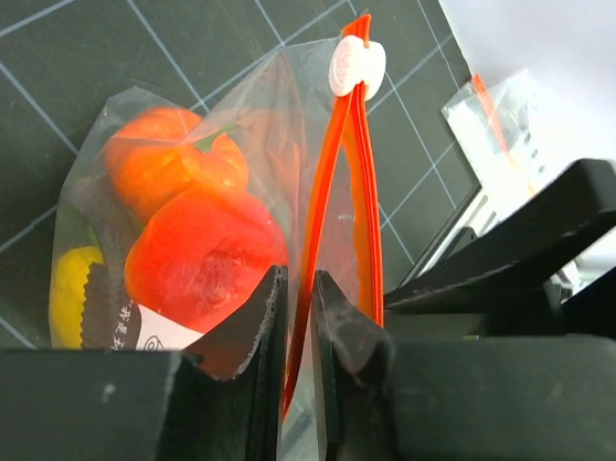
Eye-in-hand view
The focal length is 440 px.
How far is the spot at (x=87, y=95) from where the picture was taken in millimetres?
312 mm.
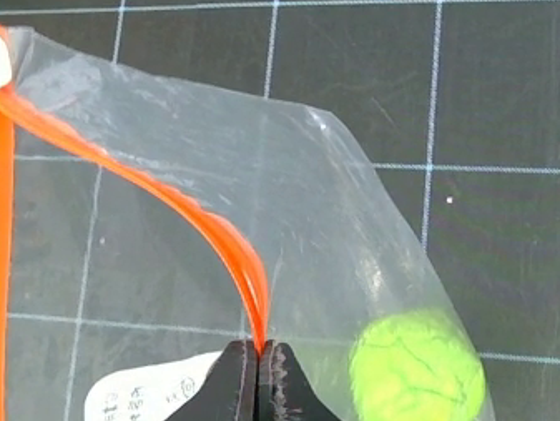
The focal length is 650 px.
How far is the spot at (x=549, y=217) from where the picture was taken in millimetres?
376 mm.
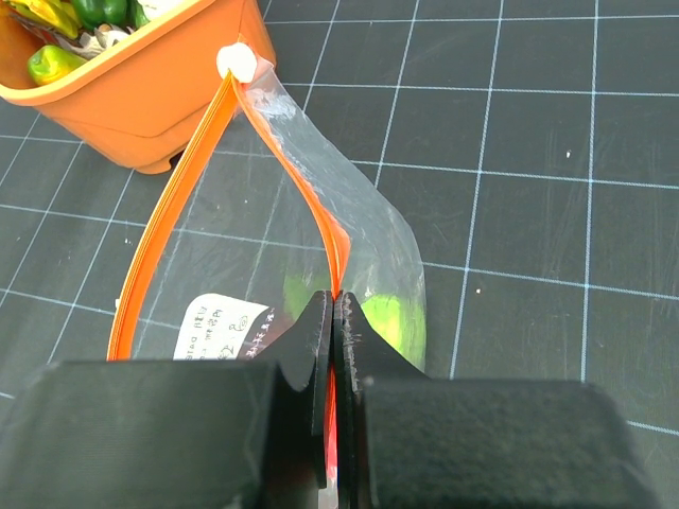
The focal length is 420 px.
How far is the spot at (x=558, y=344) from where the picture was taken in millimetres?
356 mm.
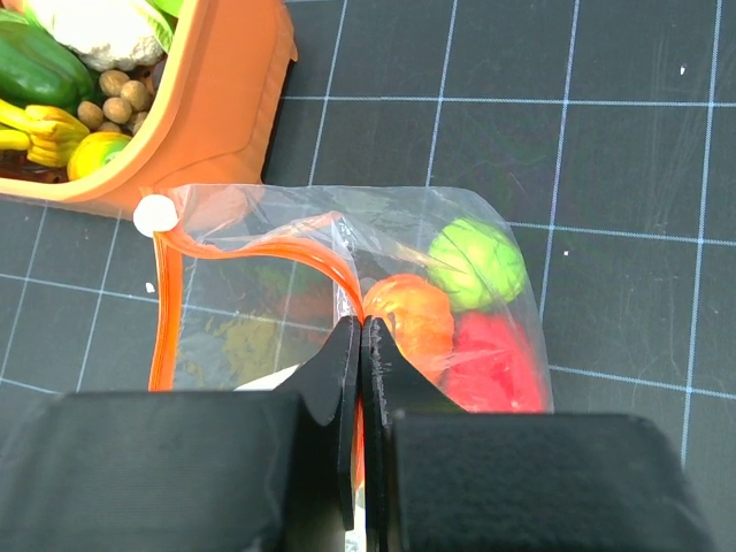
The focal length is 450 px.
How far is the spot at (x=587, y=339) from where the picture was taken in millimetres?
338 mm.
